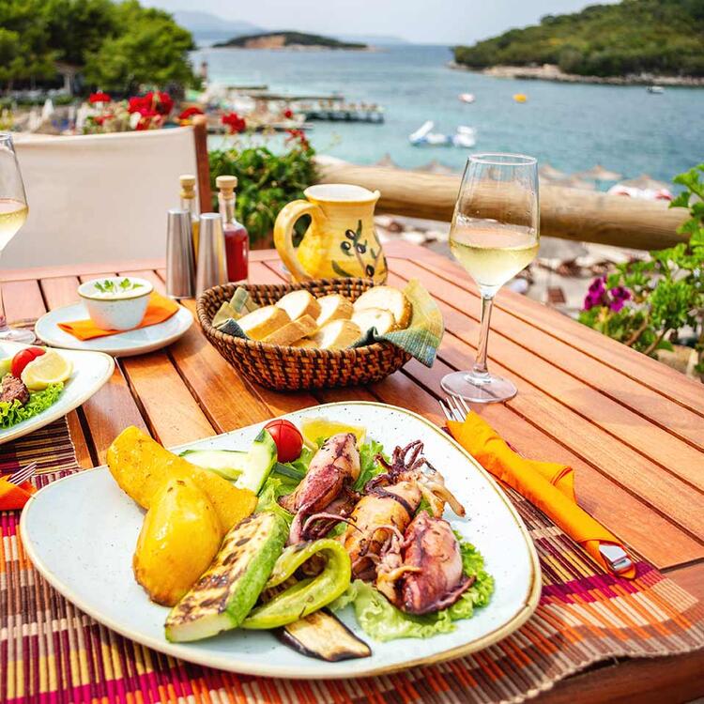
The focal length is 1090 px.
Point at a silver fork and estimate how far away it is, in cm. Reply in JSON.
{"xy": [606, 550], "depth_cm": 65.8}
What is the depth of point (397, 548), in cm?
60.3
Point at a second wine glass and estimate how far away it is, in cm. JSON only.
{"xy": [493, 250], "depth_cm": 83.8}
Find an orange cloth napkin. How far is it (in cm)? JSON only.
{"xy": [536, 484], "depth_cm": 71.0}
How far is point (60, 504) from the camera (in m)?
0.65
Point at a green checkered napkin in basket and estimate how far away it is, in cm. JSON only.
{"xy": [403, 339], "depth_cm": 83.9}
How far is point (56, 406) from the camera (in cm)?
78.7
